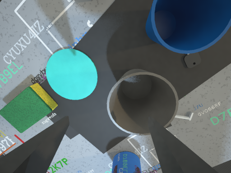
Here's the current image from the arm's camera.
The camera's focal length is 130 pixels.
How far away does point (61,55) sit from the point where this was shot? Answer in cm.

About 23.5 centimetres from the camera.

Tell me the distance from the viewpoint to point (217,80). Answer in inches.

Roughly 9.3 inches from the viewpoint.

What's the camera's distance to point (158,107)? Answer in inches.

It's 7.9 inches away.

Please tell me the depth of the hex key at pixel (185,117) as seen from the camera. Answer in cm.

It's roughly 26.0 centimetres from the lens.

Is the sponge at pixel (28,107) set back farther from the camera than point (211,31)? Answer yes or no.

yes

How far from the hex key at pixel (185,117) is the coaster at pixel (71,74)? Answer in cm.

roughly 24.1 centimetres

